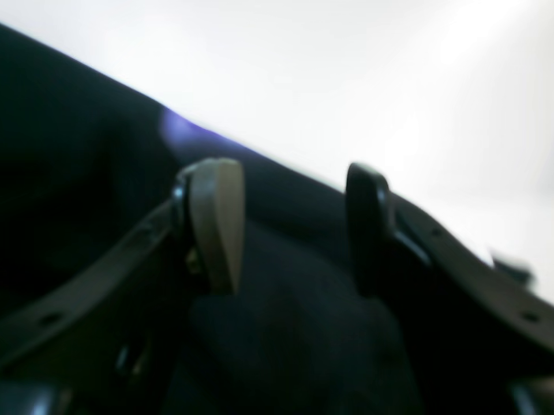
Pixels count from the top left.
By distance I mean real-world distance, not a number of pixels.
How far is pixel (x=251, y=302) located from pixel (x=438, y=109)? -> Around 200 millimetres.
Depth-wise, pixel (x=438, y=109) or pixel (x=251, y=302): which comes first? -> Pixel (x=251, y=302).
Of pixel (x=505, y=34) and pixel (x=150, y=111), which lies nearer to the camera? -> Pixel (x=150, y=111).
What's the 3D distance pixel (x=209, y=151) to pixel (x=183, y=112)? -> Around 34 millimetres.
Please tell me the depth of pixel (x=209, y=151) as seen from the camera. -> Around 200 millimetres.
